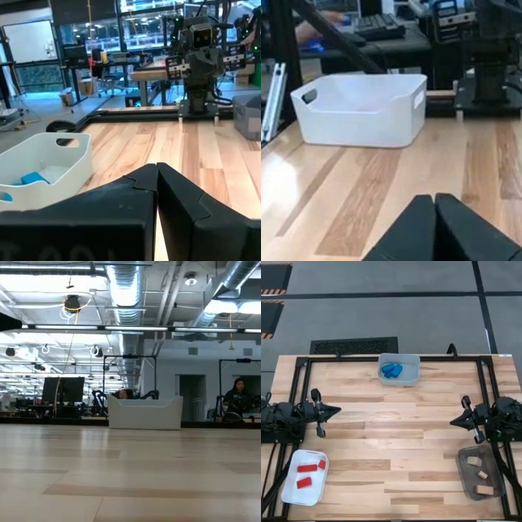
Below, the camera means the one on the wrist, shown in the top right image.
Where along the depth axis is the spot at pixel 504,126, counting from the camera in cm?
Roughly 69.4 centimetres.
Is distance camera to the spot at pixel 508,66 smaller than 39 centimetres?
No.
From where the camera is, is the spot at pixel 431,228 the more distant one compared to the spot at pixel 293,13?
No.
